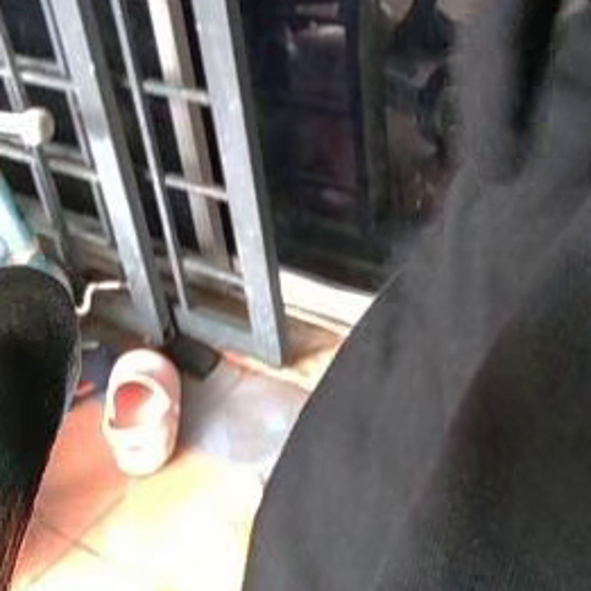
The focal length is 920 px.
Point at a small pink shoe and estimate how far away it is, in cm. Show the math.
Location: (146, 386)
Opposite edges: (141, 349), (141, 474)
Size in pixels = 474 - 349 = 125 px
Real size ≈ 15.4 cm
Distance from the camera = focal length * real size / size in pixels = 920 * 15.4 / 125 = 113.3 cm
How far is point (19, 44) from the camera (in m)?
1.16
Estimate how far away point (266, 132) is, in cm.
112.9
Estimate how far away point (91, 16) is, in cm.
104.0
